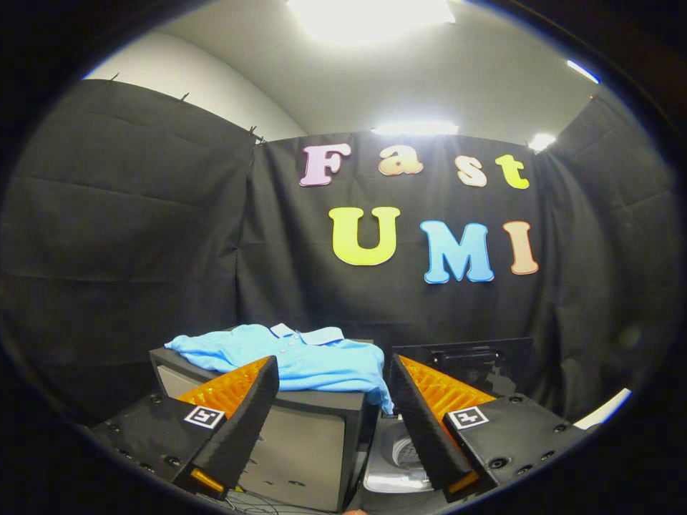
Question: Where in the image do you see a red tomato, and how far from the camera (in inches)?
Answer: No red tomato in this image.

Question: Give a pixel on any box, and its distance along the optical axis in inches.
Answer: <306, 430>, 9 inches

